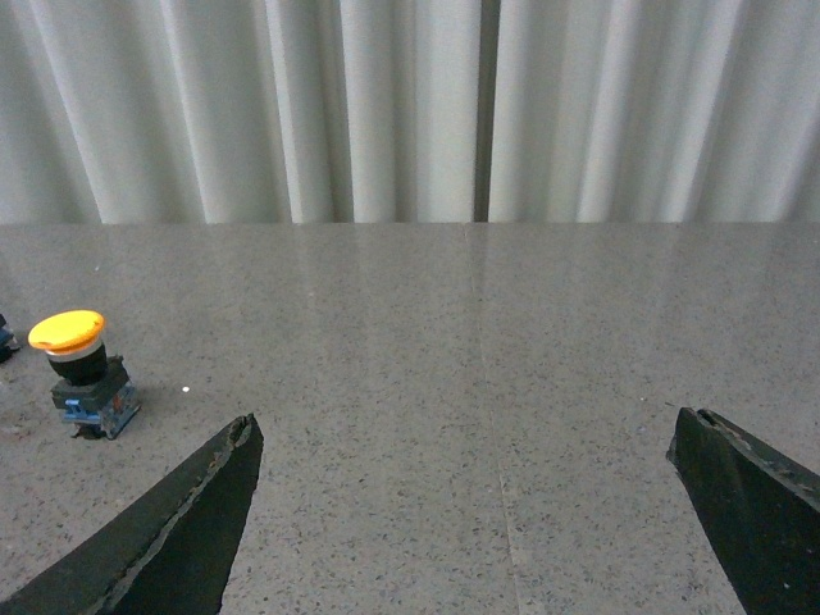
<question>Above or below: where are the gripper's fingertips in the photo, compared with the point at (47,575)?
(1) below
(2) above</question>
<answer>(2)</answer>
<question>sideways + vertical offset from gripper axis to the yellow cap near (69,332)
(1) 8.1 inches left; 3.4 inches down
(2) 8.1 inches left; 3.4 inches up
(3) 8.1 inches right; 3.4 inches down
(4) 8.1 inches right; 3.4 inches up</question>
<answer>(1)</answer>
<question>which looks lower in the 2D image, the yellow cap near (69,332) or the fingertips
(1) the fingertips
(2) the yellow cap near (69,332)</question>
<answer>(1)</answer>
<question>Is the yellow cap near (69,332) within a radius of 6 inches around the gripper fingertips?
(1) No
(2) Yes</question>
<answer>(1)</answer>
